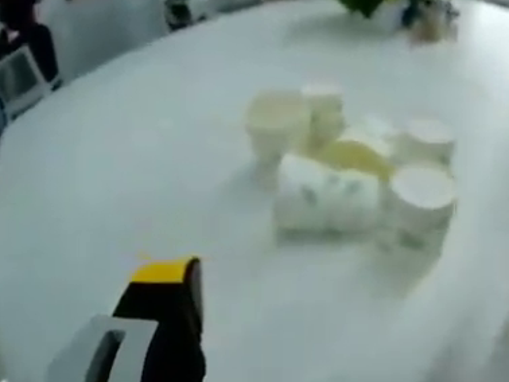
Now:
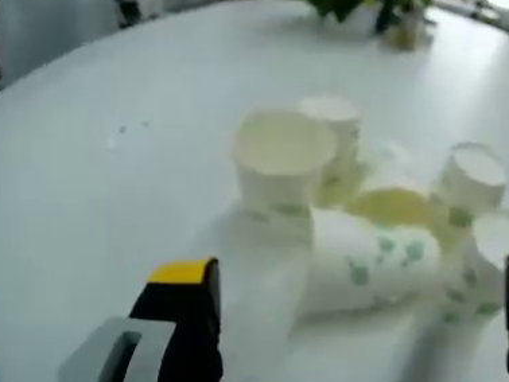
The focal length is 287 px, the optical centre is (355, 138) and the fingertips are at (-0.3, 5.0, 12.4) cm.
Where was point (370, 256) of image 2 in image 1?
[320, 185]
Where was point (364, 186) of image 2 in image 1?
[333, 142]
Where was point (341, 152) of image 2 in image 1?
[328, 121]
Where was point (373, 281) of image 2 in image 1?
[321, 203]
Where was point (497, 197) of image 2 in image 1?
[446, 154]
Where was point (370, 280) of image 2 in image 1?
[319, 201]
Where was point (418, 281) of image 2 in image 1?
[358, 211]
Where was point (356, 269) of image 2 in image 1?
[307, 192]
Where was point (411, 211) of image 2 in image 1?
[363, 160]
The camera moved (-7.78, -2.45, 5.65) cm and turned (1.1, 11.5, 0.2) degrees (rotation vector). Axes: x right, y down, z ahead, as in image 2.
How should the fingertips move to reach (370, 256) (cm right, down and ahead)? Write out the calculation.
In image 1: (320, 185)
Lens distortion: small
With the camera's turn undone = (320, 185) rotated by (-1.1, -11.5, -0.2) degrees = (259, 193)
Shift in x = 259 - 370 = -111 px
Pixels from centre = 259 - 355 = -96 px
Depth = (focal length · move right - pixels from centre · move ahead) / shift = (287 · (-7.78) - (-96) · 5.65) / (-111) = (-2232.86 - (-542.4)) / (-111) = -1690.46 / (-111) = 15.2 cm
Right of the camera ≈ 0.8 cm
Down from the camera ≈ 6.6 cm
Offset = (right, down, depth) - fingertips = (0.8, 6.6, 15.2) - (-0.3, 5.0, 12.4) = (1.1, 1.6, 2.8) cm
Between the fingers? no
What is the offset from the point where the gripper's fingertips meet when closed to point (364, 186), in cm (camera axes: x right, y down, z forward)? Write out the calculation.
In image 1: (333, 142)
Lens distortion: small
With the camera's turn undone = (333, 142) rotated by (-1.1, -11.5, -0.2) degrees = (273, 148)
Shift in x = 273 - 364 = -91 px
Pixels from centre = 273 - 355 = -82 px
Depth = (focal length · move right - pixels from centre · move ahead) / shift = (287 · (-7.78) - (-82) · 5.65) / (-91) = (-2232.86 - (-463.3)) / (-91) = -1769.56 / (-91) = 19.4 cm
Right of the camera = (x - centre x) · depth / focal length = (364 - 355) · 19.4 / 287 = 0.6 cm
Down from the camera = (y - centre y) · depth / focal length = (186 - 138) · 19.4 / 287 = 3.2 cm
Offset = (right, down, depth) - fingertips = (0.6, 3.2, 19.4) - (-0.3, 5.0, 12.4) = (0.9, -1.8, 7.0) cm
Between the fingers? no
